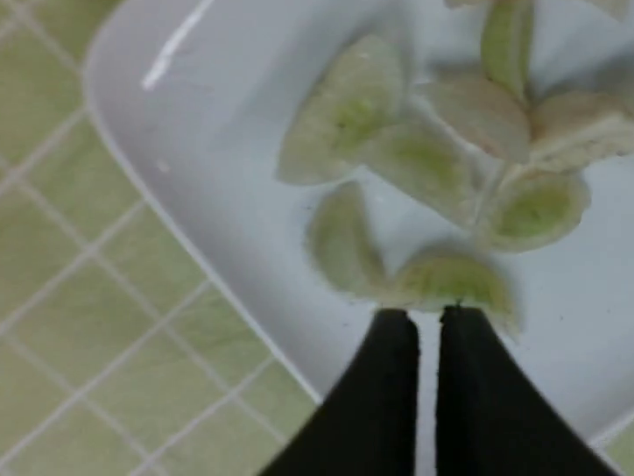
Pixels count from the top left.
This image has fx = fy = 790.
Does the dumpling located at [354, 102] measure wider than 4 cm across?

No

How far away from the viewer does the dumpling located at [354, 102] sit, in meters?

Approximately 0.28 m

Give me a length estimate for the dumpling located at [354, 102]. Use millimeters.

Approximately 59 mm

